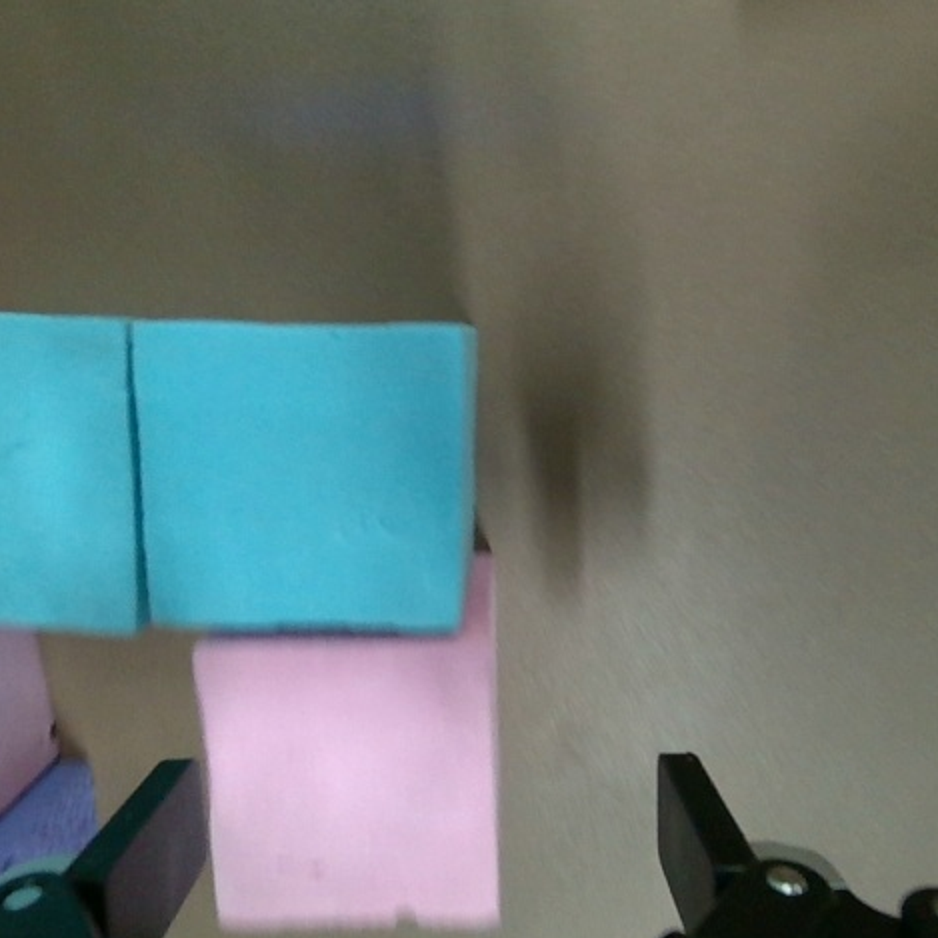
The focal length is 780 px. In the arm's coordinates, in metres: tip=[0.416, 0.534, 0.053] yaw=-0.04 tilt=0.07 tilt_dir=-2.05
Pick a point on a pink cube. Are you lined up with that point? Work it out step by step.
Pink cube: at (351, 771)
Going straight down, the gripper lands at: (431, 765)
Gap right in the picture ≈ -0.016 m
Gap up in the picture ≈ 0.002 m
Picture right, in the arm's axes = (cos(yaw), sin(yaw)) = (cos(-0.04), sin(-0.04)) = (0.999, -0.040)
Picture up, in the arm's axes = (-sin(yaw), cos(yaw)) = (0.040, 0.999)
Move = gap right * picture right + gap up * picture up = -0.016 * (0.999, -0.040) + 0.002 * (0.040, 0.999) = (-0.016, 0.003) m
New position = tip + move = (0.416, 0.534) + (-0.016, 0.003) = (0.400, 0.537) m
Distance to move = sqrt((-0.016)^2 + 0.003^2) = 0.016 m
Lined up (within 0.02 m)? 0.016 < 0.02, so yes
